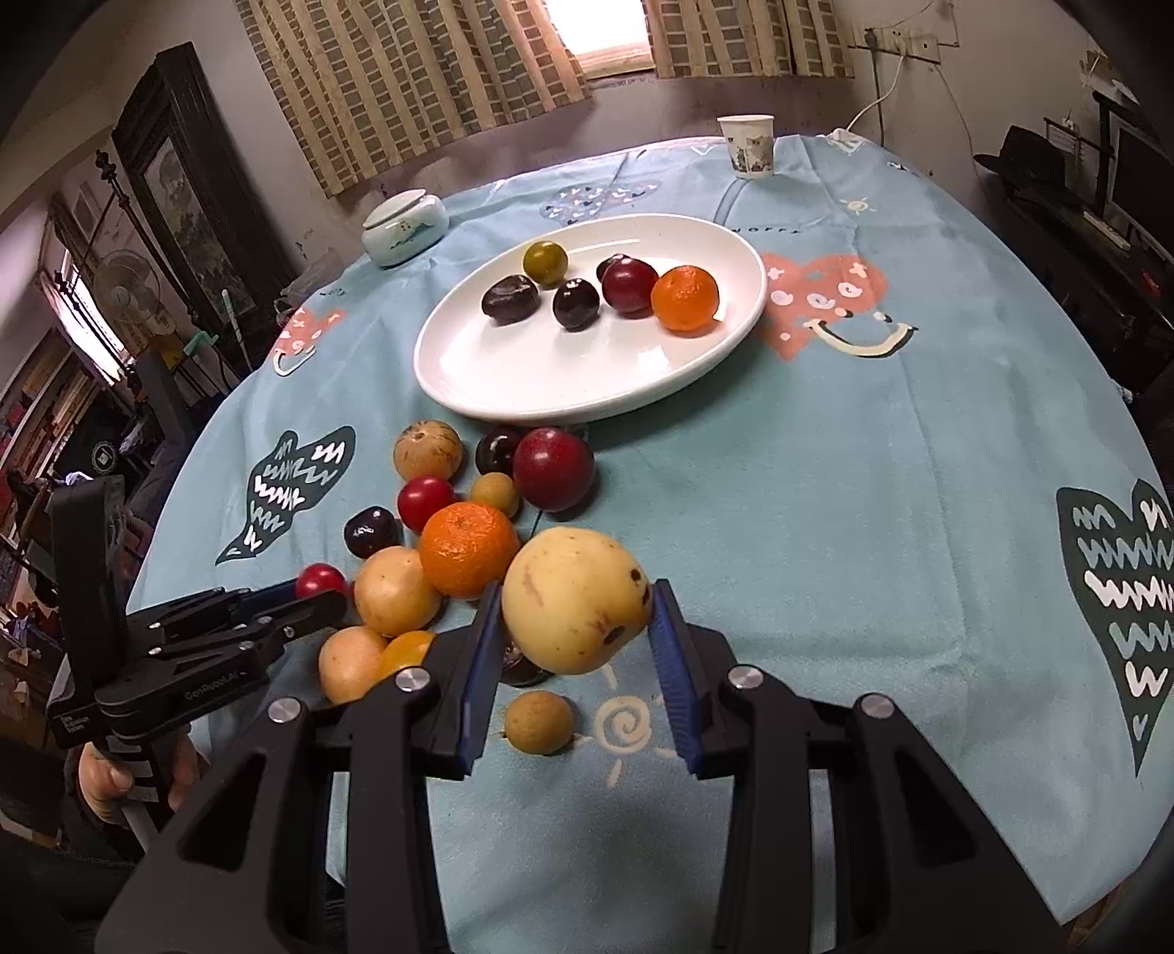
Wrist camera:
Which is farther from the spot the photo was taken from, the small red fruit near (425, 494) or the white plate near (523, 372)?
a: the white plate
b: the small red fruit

a: the white plate

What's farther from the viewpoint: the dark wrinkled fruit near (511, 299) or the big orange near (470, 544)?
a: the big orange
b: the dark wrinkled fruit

b: the dark wrinkled fruit

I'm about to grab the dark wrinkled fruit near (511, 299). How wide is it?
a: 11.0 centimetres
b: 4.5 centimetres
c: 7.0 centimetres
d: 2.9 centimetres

b: 4.5 centimetres

